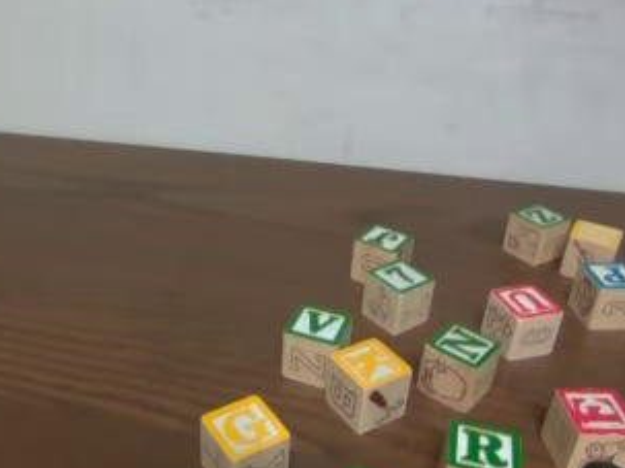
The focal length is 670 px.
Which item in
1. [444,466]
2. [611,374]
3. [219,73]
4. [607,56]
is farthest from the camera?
[219,73]

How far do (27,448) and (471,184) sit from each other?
0.43 meters

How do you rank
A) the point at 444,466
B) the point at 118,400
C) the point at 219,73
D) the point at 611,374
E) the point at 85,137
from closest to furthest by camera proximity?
the point at 444,466 < the point at 118,400 < the point at 611,374 < the point at 219,73 < the point at 85,137

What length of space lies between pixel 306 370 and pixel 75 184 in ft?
1.01

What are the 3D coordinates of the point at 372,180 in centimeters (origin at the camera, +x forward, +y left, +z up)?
(60.1, -5.0, 4.6)

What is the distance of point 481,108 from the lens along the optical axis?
592mm

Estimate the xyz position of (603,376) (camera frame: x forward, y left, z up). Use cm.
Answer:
(38.6, -16.0, -7.9)

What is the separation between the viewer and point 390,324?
0.40m

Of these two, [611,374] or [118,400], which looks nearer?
[118,400]

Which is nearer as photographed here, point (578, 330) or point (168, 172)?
point (578, 330)

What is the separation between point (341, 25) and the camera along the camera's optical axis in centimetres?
57.4

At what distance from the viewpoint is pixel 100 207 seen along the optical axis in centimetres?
52.6

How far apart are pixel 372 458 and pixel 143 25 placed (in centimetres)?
44.0

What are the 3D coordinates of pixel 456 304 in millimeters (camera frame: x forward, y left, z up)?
(438, -90, -45)

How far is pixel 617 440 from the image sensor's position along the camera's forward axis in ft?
1.00

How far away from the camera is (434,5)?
1.835ft

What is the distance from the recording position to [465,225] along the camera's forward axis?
21.07 inches

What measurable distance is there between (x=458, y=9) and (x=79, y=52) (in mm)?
337

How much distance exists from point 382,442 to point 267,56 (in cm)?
37.6

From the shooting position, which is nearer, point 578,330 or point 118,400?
point 118,400

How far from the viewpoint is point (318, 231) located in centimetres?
51.0

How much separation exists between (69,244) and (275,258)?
150 mm

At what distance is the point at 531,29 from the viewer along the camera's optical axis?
22.06 inches
